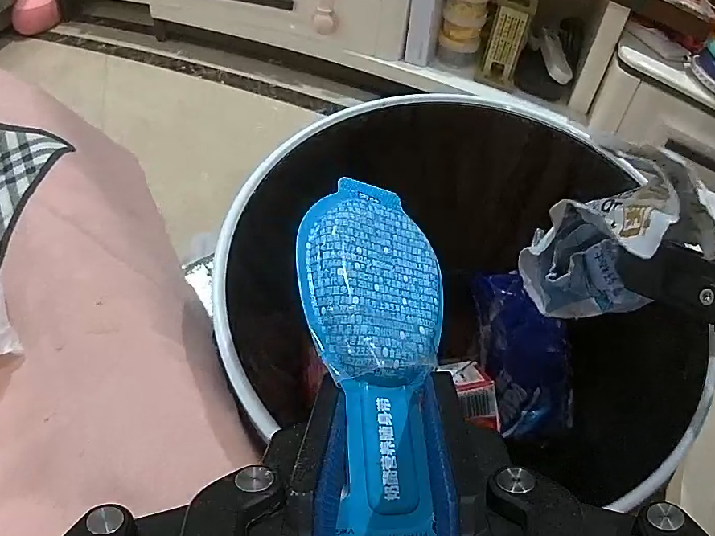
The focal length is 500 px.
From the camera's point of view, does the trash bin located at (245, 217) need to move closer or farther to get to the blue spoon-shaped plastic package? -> closer
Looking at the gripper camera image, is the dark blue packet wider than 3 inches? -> Nope
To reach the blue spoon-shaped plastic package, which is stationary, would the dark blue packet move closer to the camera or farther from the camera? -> closer
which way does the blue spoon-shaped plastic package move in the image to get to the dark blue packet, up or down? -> down
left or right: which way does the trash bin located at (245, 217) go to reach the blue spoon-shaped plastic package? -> right
